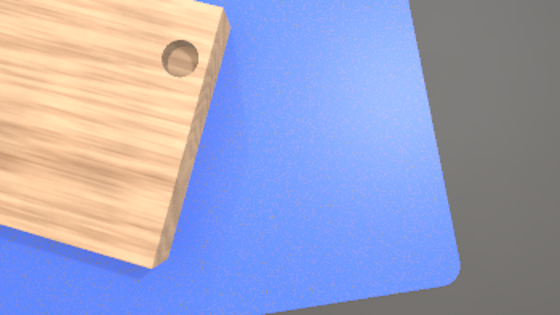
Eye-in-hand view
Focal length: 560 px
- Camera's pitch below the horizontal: 87 deg
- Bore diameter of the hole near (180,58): 2.7 cm
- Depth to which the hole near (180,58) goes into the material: 2.0 cm
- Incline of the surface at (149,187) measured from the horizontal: 0 deg
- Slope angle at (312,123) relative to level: 0 deg
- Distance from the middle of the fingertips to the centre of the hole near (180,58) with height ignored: 14.0 cm
